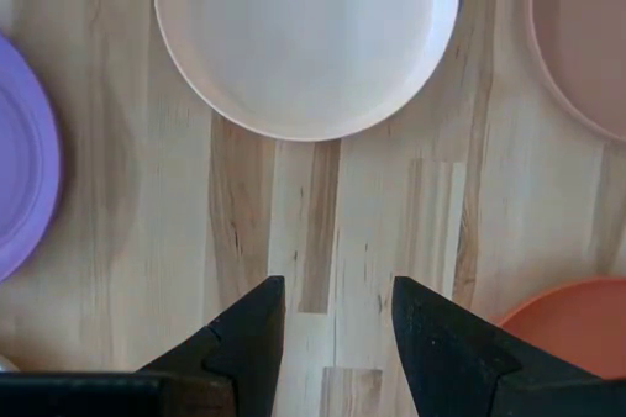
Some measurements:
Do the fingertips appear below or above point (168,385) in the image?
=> above
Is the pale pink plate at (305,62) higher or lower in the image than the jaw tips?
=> higher
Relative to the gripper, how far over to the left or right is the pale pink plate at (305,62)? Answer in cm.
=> 1.2 cm to the left
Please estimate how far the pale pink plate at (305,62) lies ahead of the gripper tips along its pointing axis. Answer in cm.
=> 19.0 cm
